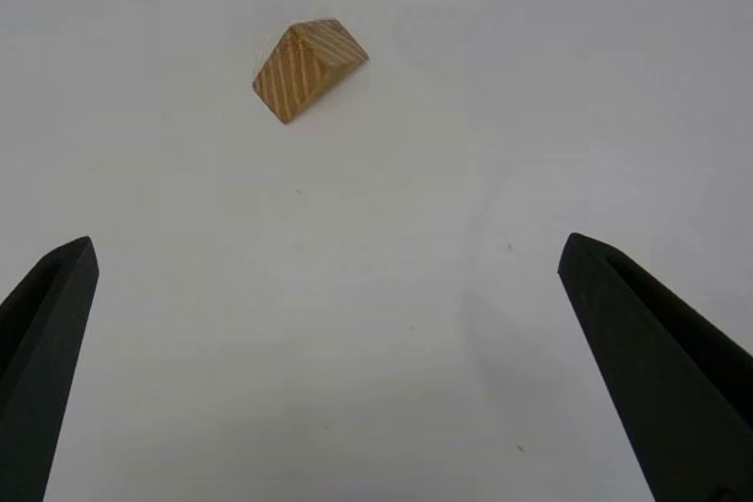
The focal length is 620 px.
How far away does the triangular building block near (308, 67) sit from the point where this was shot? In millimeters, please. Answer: 249
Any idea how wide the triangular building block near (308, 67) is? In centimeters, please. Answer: 2.9
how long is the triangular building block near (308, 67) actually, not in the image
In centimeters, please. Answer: 4.7
